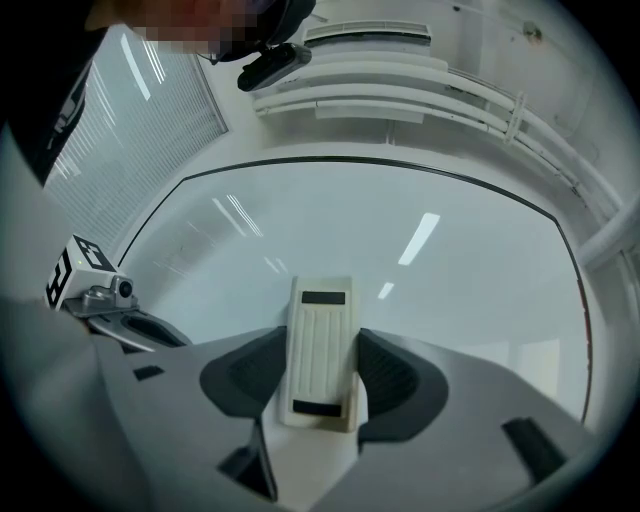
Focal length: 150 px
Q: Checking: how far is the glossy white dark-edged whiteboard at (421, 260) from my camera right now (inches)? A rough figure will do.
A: From the viewpoint of this photo, the glossy white dark-edged whiteboard at (421, 260) is 6 in away.
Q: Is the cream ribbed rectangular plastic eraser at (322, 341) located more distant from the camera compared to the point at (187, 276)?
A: no
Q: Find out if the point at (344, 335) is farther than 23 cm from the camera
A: no
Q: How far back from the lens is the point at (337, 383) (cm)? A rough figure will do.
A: The depth of the point at (337, 383) is 8 cm.
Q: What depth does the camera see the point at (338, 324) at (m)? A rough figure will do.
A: Seen from the camera, the point at (338, 324) lies at a depth of 0.10 m.
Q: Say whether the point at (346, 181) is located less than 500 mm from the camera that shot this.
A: yes
